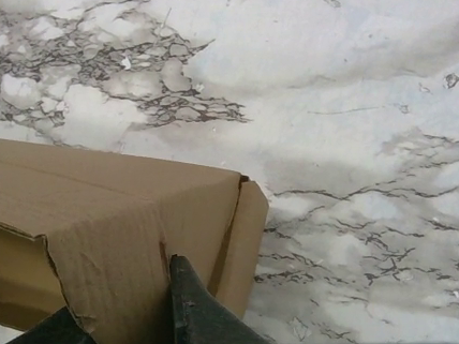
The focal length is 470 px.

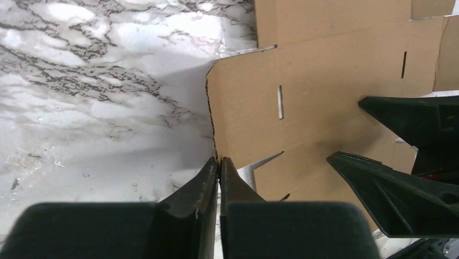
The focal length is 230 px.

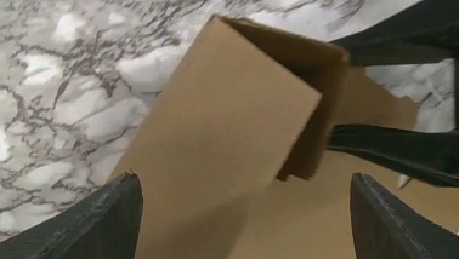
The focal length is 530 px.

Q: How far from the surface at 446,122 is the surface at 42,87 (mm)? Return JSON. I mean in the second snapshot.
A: {"answer_mm": 307}
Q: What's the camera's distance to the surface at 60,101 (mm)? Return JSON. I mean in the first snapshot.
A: {"answer_mm": 305}
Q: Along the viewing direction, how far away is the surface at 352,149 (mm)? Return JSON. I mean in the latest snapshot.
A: {"answer_mm": 221}
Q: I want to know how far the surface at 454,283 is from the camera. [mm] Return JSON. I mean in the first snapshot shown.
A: {"answer_mm": 224}
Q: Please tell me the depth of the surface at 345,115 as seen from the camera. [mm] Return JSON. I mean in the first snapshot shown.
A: {"answer_mm": 258}
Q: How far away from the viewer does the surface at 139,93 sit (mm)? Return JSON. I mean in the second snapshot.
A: {"answer_mm": 149}
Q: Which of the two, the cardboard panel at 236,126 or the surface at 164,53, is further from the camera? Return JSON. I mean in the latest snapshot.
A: {"answer": "surface at 164,53"}
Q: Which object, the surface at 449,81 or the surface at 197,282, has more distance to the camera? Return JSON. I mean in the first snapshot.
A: {"answer": "surface at 449,81"}
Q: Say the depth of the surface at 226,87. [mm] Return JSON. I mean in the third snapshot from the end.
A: {"answer_mm": 279}
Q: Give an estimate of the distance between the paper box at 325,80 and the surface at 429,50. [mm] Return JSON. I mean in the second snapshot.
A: {"answer_mm": 173}
